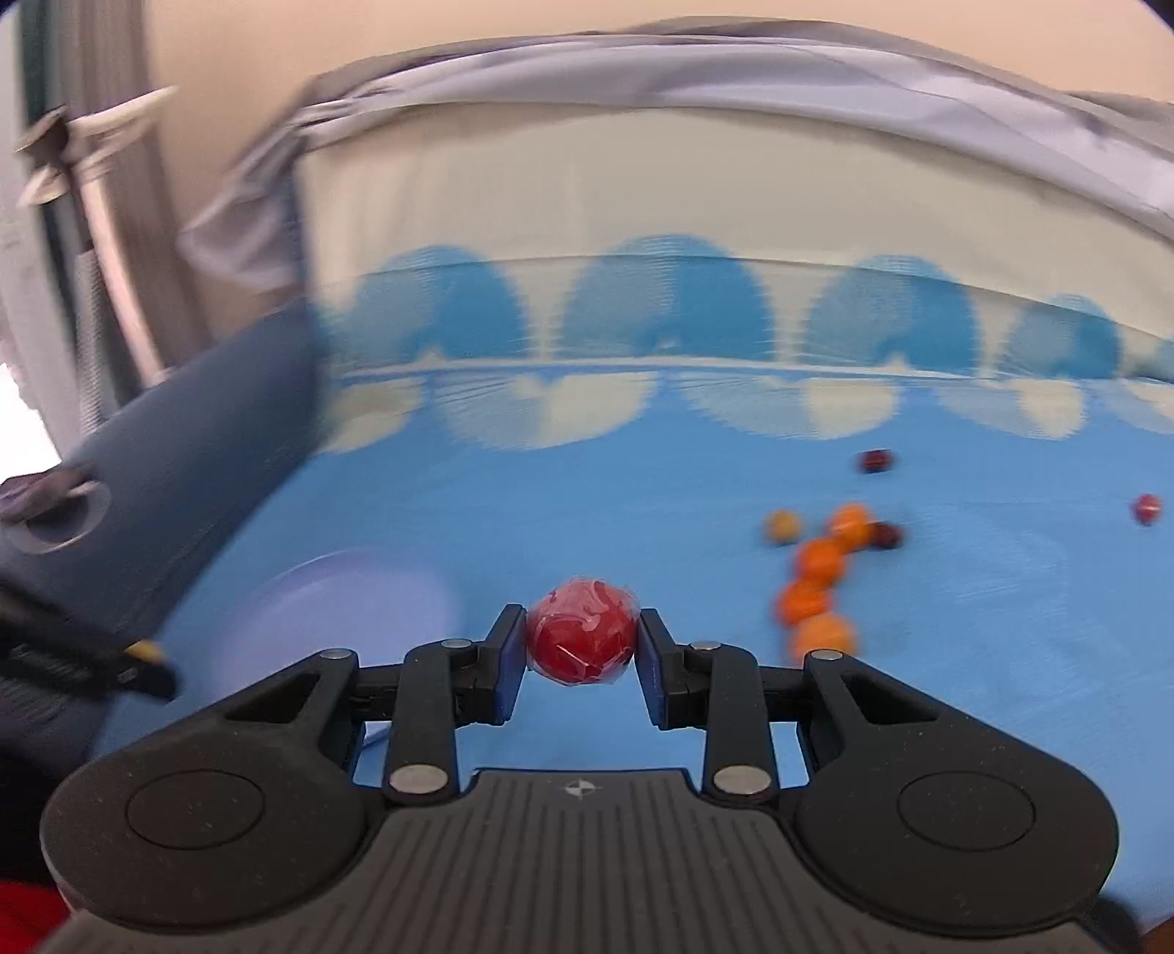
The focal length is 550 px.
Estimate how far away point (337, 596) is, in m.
0.415
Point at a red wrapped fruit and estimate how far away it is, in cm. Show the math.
Location: (582, 641)
Edge pixels: (582, 578), (582, 684)
Size in pixels = 684 − 578 = 106 px
Physical size ≈ 2.6 cm
Depth = focal length × physical size ÷ size in pixels = 550 × 2.6 ÷ 106 = 13.5 cm
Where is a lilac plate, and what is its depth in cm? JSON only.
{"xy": [345, 617], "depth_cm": 39.7}
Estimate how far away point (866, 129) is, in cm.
49.3
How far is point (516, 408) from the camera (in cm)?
65.6
